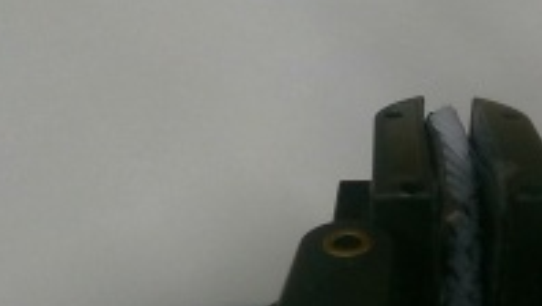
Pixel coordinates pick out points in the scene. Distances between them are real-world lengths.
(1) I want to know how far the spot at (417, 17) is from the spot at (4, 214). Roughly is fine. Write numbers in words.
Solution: Fifteen centimetres
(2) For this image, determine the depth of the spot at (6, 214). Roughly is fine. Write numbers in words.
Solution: Twenty centimetres
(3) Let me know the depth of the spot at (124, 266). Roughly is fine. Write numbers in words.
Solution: Nineteen centimetres
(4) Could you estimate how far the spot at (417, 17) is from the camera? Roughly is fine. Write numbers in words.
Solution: Twenty centimetres
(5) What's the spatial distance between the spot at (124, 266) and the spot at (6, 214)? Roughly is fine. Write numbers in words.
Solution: Four centimetres
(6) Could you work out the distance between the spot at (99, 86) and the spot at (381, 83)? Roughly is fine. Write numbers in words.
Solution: Ten centimetres
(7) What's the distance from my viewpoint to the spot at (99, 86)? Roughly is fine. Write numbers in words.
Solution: Twenty-two centimetres
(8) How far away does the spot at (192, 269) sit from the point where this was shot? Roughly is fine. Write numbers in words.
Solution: Eighteen centimetres
